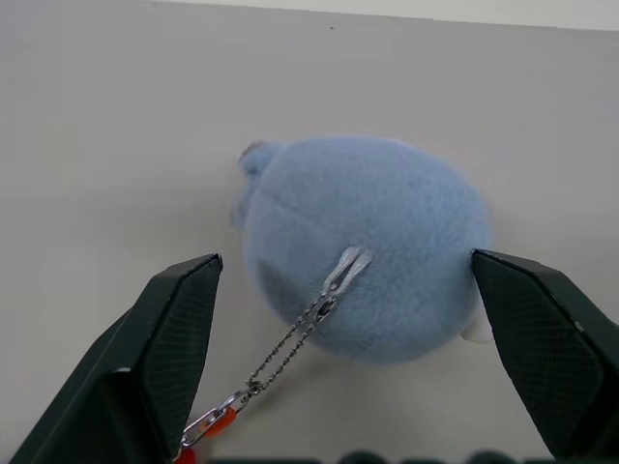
For a two-finger grasp, how wide is the small blue-grey plush pouch at x=363, y=243? A rough figure will do. Reply in plain English.

The small blue-grey plush pouch at x=363, y=243 is roughly 0.06m across.

